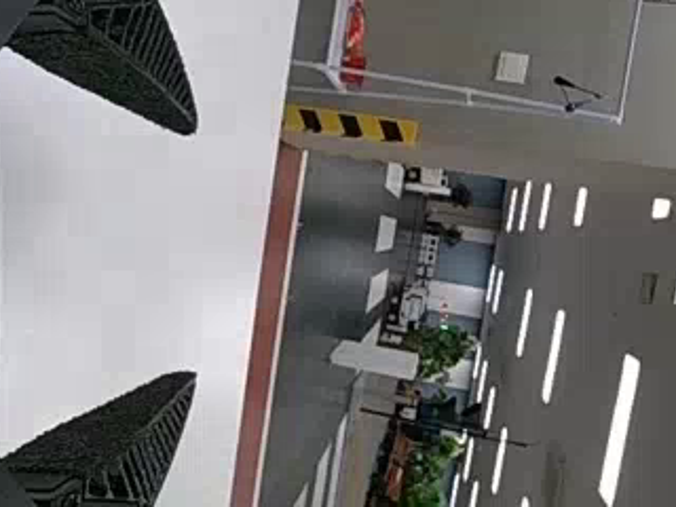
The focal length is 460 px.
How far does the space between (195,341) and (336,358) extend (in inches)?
176.38

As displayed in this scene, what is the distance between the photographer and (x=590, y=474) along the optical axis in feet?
13.352

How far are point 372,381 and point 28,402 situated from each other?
6994 mm

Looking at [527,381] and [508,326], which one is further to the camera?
[508,326]

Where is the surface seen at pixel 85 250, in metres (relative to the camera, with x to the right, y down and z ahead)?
(-0.147, -0.002, 0.281)

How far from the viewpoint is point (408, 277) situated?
12011mm

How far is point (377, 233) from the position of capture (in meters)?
6.468

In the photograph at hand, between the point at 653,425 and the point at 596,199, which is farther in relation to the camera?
the point at 596,199

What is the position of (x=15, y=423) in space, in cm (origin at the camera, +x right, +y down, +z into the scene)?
(-16.7, 8.9, 25.4)

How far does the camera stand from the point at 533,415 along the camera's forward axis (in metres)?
6.465

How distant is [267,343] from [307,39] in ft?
6.110

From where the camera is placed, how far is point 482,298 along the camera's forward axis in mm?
13430

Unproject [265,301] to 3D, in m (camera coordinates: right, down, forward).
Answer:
(-0.445, 0.297, 2.913)

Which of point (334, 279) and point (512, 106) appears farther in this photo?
point (334, 279)

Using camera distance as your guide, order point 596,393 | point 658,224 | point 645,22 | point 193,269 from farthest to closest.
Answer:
point 596,393 → point 658,224 → point 645,22 → point 193,269

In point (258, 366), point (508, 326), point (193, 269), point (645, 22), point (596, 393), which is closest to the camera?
point (193, 269)

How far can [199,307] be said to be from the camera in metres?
0.418

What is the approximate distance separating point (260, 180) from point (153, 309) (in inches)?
7.58

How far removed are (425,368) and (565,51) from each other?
7385mm

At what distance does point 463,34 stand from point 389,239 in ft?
19.327

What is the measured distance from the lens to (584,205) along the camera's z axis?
568.3cm

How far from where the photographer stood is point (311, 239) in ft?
12.026

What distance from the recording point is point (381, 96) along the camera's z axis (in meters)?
1.911
